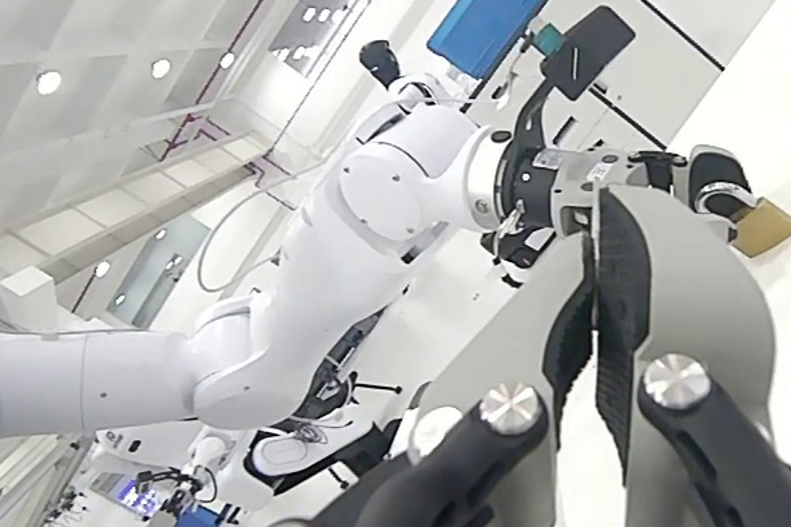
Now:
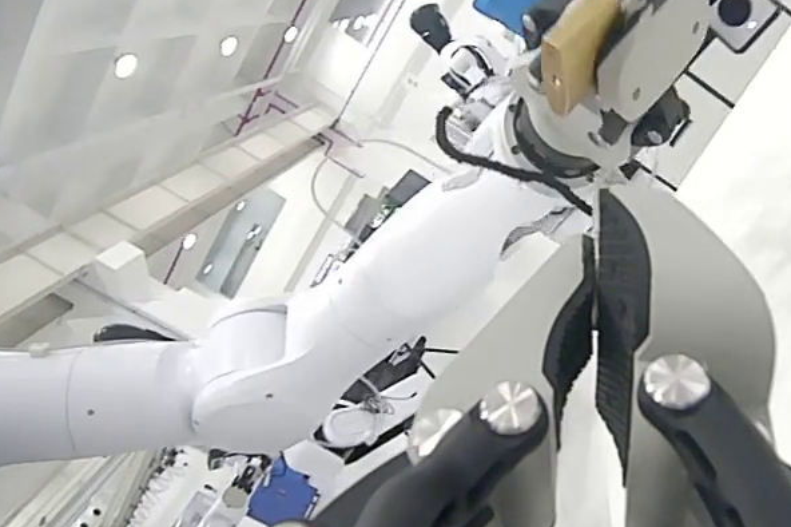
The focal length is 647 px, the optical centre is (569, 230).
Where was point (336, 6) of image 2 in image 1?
[276, 35]
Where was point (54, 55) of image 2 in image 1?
out of view
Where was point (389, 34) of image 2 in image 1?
[330, 66]
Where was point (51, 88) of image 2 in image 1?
out of view
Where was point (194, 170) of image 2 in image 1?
[116, 191]
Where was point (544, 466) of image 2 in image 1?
on the gripper
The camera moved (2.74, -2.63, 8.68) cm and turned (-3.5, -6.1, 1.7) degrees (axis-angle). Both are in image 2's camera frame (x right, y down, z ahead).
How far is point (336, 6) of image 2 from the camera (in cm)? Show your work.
Same point in image 1: (276, 35)
Lens distortion: too large to triangulate
Depth ≈ 567.8 cm
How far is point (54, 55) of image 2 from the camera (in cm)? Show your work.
Same point in image 1: out of view, so can't triangulate
Depth ≈ 391.4 cm
